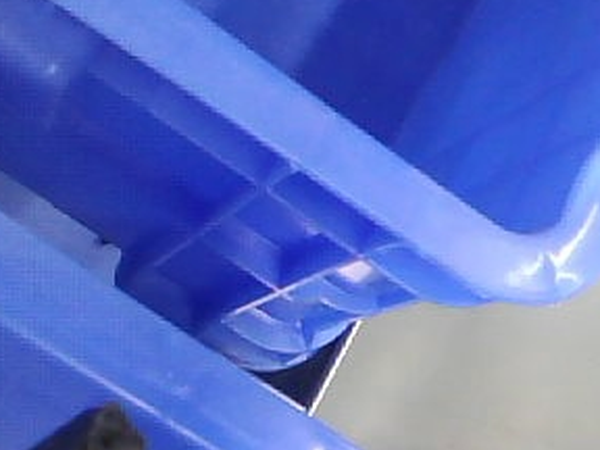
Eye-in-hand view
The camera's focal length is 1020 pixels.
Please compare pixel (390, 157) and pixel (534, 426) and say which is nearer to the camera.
Pixel (390, 157).
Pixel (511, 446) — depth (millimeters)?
Approximately 1138 mm.
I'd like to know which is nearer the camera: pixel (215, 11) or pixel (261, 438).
Pixel (261, 438).
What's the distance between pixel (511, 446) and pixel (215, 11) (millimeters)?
Approximately 868 mm.
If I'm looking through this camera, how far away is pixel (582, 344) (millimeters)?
Approximately 1206 mm.
